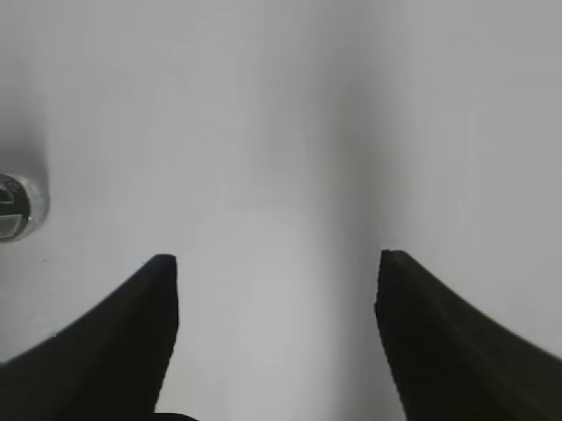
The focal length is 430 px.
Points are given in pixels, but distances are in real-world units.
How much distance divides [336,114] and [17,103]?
28.9cm

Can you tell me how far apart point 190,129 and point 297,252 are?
148mm

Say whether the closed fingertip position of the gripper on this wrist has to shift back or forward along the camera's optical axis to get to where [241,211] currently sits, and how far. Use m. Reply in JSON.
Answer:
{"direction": "forward", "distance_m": 0.270}

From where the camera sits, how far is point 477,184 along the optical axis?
38.7 centimetres

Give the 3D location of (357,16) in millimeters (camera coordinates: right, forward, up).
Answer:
(67, 386, 159)

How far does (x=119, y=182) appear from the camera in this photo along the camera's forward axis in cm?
39.3

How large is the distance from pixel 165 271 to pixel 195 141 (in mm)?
297

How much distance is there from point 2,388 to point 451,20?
416 mm

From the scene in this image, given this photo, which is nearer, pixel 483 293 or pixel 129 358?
pixel 129 358

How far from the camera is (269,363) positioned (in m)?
0.394

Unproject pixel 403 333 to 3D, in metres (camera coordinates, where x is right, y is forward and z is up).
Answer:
(0.028, 0.100, -0.032)

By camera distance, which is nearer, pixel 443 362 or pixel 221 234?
pixel 443 362

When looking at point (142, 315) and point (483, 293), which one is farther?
point (483, 293)

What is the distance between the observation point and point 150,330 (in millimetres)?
98

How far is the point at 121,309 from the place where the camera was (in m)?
0.088

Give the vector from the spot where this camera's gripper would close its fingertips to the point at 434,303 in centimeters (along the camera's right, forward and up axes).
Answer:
(3.2, -3.2, 0.3)

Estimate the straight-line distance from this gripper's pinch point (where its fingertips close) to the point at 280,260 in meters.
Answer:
0.273

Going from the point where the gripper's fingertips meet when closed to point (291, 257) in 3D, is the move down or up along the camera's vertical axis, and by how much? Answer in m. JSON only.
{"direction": "down", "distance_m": 0.032}

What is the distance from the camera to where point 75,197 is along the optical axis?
394mm

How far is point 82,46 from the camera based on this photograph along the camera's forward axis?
0.390 metres

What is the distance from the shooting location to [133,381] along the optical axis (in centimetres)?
8.8

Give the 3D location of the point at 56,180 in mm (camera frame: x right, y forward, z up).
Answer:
(-205, 394, 13)

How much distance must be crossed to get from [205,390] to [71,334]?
353 millimetres

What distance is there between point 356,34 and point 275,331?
0.912 feet

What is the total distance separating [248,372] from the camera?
0.395 meters
